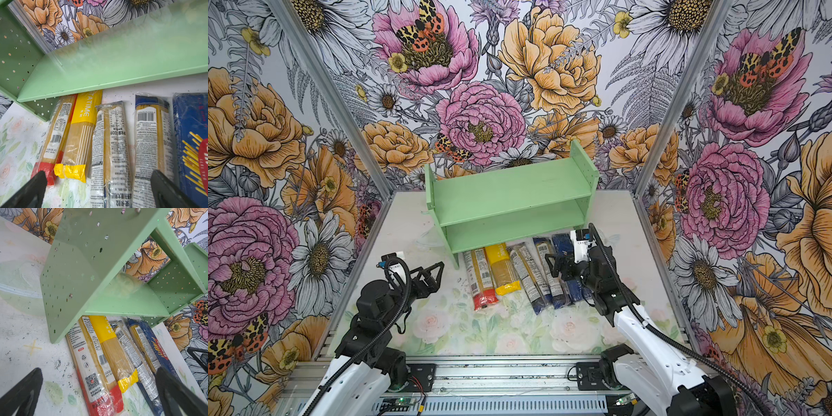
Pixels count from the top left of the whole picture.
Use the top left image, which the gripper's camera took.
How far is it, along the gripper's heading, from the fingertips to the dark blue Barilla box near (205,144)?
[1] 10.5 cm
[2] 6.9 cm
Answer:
[2] 6.9 cm
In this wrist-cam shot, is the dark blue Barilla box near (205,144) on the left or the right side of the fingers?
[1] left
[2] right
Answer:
[2] right
